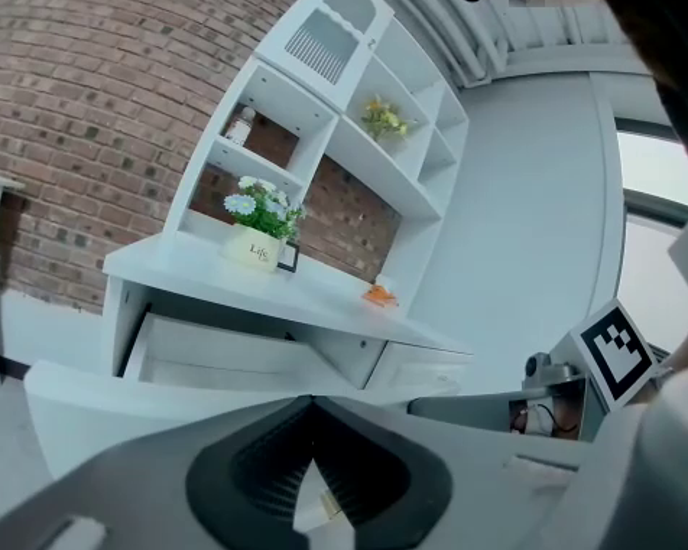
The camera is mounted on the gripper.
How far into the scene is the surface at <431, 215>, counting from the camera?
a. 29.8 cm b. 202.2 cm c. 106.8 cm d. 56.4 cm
c
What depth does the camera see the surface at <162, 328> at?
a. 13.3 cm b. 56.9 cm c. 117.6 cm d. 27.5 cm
d
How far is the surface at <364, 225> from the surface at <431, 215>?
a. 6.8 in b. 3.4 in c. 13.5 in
c
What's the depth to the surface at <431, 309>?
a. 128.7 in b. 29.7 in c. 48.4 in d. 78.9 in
c
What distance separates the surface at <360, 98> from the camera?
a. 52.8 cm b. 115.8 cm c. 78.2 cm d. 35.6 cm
c
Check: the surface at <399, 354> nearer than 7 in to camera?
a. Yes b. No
b
